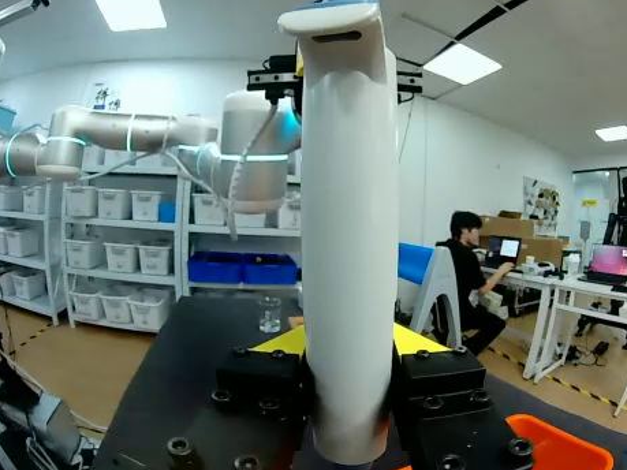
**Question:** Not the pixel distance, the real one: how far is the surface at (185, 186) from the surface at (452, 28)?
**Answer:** Estimated: 2.42 m.

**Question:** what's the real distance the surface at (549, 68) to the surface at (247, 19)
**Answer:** Approximately 2.80 m.

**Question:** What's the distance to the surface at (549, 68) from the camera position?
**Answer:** Depth: 1.69 m.

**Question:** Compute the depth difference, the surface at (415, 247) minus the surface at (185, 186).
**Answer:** -1.51 m, approximately.

